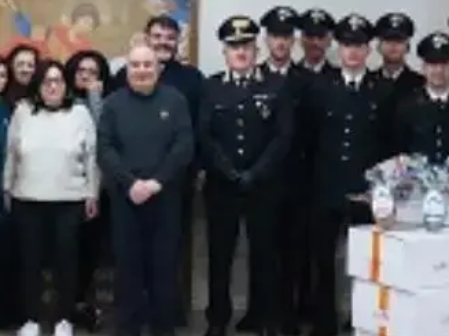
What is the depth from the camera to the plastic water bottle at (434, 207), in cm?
495.7
